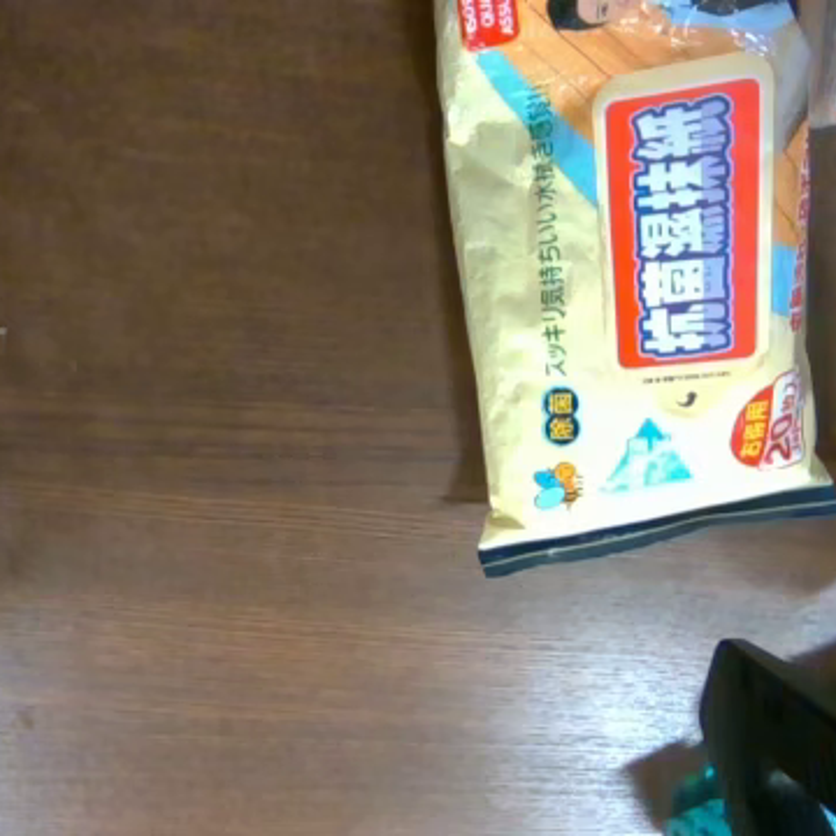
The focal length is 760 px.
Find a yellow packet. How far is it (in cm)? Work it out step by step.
Pixel: (623, 101)
Edges: (465, 288), (805, 262)
Size in pixels = sqrt((805 - 465)^2 + (288 - 262)^2) = 341 px
True size ≈ 10.8 cm
Distance = focal length * true size / size in pixels = 760 * 10.8 / 341 = 24.1 cm
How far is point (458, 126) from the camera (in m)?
0.23
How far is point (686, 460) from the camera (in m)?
0.26
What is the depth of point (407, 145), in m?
0.26
